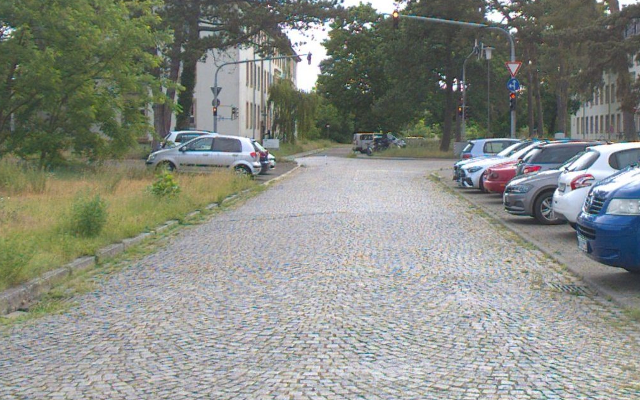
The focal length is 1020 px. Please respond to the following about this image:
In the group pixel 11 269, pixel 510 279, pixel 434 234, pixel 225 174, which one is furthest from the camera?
pixel 225 174

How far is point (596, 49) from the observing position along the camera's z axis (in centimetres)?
3398

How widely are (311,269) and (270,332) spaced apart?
3.97 m

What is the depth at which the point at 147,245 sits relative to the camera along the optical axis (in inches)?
616

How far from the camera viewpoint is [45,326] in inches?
358

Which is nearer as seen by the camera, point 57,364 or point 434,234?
point 57,364

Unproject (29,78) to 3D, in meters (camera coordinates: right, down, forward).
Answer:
(-8.53, -3.43, 30.70)

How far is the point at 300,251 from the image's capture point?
13707 millimetres

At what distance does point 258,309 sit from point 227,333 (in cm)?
107

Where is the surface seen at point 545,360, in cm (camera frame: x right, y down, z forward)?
(163, 110, 738)

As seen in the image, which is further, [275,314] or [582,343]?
[275,314]

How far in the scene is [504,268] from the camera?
12.4 meters

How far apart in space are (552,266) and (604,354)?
556cm

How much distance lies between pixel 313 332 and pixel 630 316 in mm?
3347

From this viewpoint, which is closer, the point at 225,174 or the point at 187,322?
the point at 187,322

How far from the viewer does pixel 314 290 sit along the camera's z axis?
414 inches

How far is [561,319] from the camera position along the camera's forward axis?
30.0ft

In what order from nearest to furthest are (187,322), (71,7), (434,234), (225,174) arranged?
1. (187,322)
2. (434,234)
3. (225,174)
4. (71,7)

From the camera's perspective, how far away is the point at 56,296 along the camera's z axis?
11.0 m

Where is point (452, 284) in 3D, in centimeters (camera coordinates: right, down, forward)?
(143, 87, 1101)

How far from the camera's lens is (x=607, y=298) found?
1074 cm

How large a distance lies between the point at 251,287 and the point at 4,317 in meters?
2.39

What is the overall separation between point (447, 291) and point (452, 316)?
164 cm
